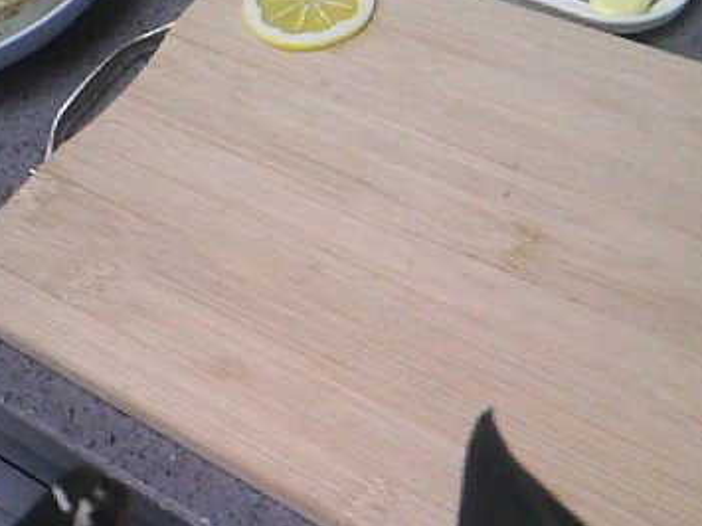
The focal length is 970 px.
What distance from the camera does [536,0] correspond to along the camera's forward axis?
439 mm

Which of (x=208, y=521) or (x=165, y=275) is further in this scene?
(x=165, y=275)

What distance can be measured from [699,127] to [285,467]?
20.6 cm

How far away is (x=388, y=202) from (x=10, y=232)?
0.15m

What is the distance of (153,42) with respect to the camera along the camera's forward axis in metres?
0.44

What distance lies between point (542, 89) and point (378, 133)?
0.07 meters

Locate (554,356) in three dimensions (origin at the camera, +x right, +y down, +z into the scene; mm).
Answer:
(68, 31, 334)

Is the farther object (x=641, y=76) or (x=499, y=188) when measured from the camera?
(x=641, y=76)

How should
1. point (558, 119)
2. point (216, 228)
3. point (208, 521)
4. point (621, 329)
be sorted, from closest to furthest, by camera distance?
1. point (208, 521)
2. point (621, 329)
3. point (216, 228)
4. point (558, 119)

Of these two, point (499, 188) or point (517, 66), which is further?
point (517, 66)

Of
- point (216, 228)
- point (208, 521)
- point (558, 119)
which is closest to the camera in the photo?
point (208, 521)

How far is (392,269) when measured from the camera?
1.167 ft

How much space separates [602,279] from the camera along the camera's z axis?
350mm

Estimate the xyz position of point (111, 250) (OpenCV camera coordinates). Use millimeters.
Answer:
(-90, -5, 362)

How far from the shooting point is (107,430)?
33.5 cm

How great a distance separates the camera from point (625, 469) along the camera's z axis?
31.1 centimetres

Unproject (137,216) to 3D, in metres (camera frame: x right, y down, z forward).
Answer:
(-0.083, -0.018, 0.371)

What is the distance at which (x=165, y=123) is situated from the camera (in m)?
0.40

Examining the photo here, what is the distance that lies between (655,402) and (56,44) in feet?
1.00

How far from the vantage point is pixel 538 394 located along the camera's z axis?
12.85 inches

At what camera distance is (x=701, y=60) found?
430 millimetres

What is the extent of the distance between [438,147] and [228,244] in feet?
0.30

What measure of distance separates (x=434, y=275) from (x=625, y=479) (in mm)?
94
